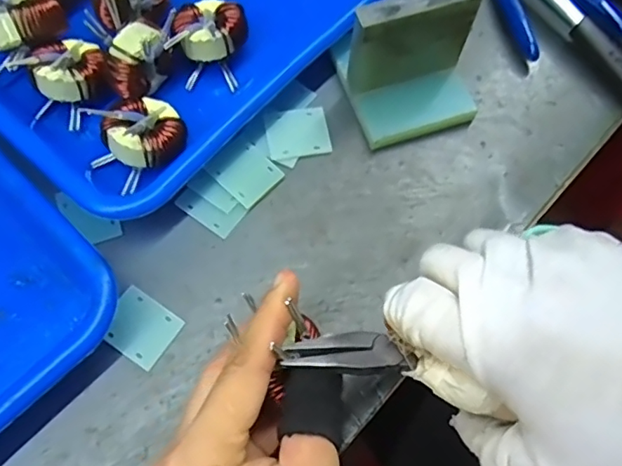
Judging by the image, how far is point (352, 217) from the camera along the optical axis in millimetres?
296

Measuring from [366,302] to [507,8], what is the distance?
20.9 centimetres

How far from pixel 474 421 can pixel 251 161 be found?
0.174 m

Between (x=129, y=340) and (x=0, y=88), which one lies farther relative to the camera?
(x=0, y=88)

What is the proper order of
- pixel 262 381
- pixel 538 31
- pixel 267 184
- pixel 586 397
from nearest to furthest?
pixel 586 397, pixel 262 381, pixel 267 184, pixel 538 31

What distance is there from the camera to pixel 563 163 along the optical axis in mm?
312

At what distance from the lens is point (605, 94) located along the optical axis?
1.080ft

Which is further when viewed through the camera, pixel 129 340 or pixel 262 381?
pixel 129 340

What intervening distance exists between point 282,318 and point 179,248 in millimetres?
100

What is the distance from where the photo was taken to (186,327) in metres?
0.273

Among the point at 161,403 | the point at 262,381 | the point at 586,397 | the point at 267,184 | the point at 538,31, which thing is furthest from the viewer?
the point at 538,31

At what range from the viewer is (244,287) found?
280mm

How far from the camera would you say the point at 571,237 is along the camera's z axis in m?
0.214

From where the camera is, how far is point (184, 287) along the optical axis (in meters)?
0.281

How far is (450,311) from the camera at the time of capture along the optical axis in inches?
7.81

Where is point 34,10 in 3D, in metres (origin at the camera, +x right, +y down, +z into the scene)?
(-0.146, -0.118, 0.290)

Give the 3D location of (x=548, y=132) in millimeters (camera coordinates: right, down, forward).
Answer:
(138, -59, 319)

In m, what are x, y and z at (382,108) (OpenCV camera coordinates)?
(0.041, -0.071, 0.311)

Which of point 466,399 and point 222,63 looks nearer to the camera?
point 466,399

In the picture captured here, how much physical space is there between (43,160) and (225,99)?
0.337 ft

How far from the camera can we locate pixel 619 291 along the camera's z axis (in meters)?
0.186

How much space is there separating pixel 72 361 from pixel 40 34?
178 mm

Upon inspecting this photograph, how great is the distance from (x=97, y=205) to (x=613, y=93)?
11.77 inches
